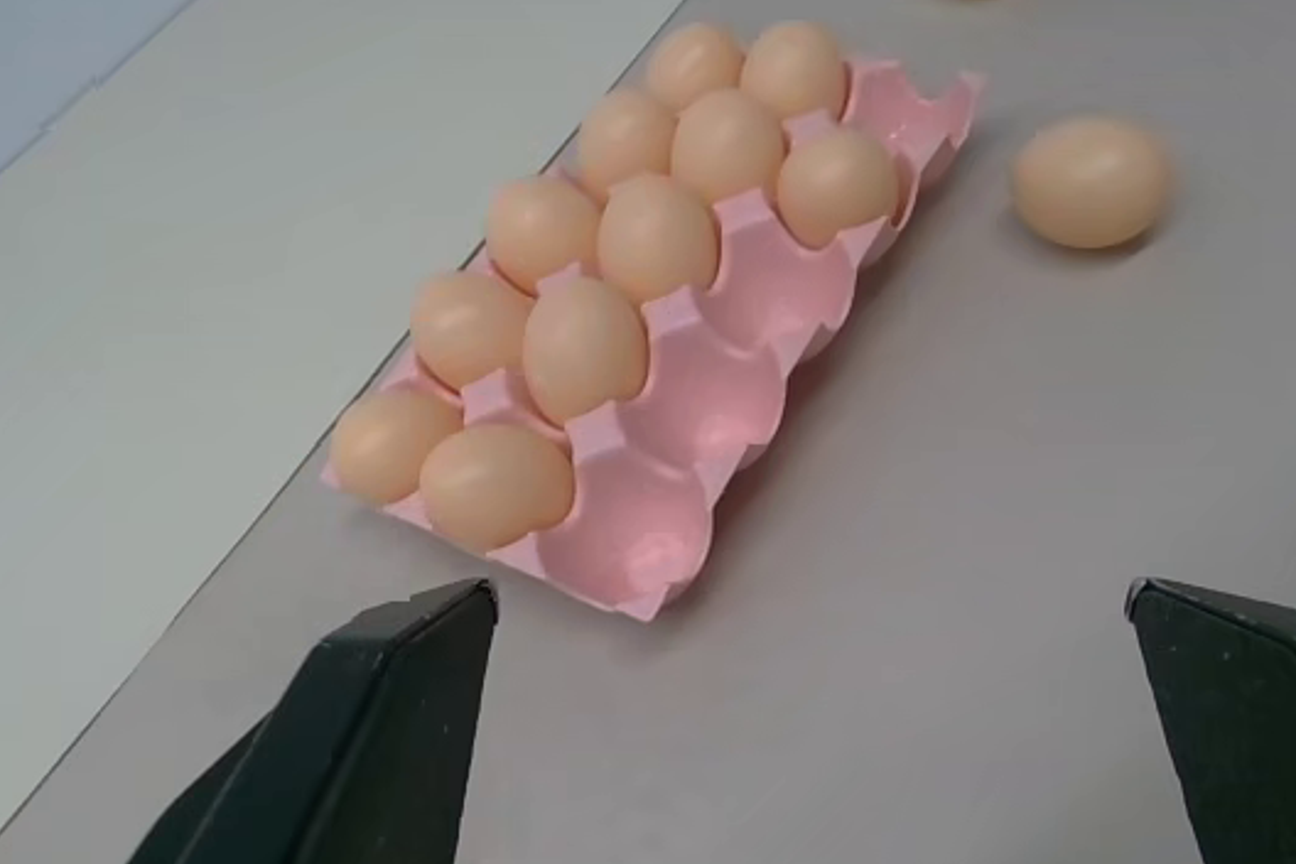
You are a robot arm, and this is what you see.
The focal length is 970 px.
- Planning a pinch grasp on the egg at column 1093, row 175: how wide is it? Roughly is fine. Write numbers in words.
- Four centimetres
